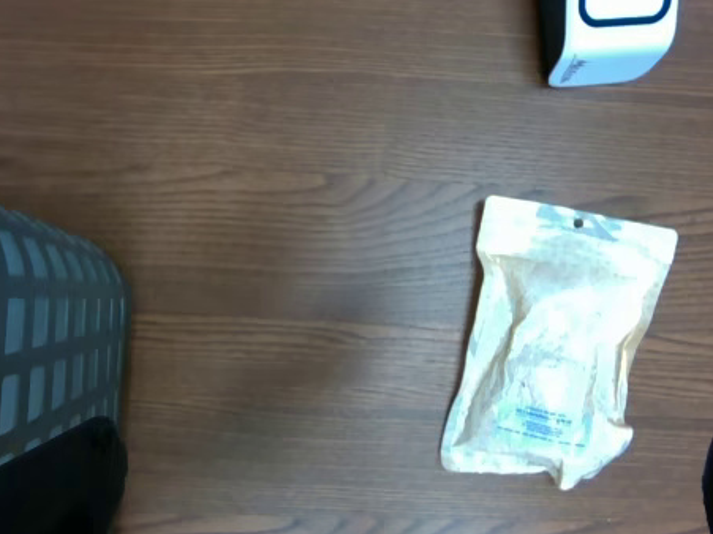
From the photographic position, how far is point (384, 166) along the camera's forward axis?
43.8 cm

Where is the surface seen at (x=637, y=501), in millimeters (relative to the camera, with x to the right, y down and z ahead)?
(244, 203, 427)

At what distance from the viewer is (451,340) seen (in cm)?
43.2

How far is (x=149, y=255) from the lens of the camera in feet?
1.421

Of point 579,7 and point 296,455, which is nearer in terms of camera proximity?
point 579,7

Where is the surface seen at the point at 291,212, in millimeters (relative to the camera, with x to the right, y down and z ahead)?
(-54, -46, 436)

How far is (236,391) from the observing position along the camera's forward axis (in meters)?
0.429

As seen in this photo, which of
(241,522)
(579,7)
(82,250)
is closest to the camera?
(82,250)

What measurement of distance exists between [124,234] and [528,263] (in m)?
0.334

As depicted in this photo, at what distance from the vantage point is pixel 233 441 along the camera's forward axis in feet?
1.402

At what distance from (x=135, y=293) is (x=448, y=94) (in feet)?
1.024

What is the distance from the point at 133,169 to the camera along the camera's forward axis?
0.436 m

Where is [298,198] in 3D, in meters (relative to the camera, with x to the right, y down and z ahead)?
(-0.048, -0.058, 0.436)

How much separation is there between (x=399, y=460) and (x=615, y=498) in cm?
19.1

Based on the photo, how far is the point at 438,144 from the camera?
439 mm

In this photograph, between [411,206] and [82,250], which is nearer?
[82,250]

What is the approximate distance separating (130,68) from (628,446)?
20.99 inches

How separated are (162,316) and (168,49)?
8.84 inches

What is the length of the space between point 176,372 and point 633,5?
45.9cm

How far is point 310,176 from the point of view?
0.437 metres

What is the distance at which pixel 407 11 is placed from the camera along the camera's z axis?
444mm

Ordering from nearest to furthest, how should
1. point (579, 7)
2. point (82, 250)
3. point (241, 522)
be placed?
point (82, 250) < point (579, 7) < point (241, 522)

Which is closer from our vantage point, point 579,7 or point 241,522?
point 579,7
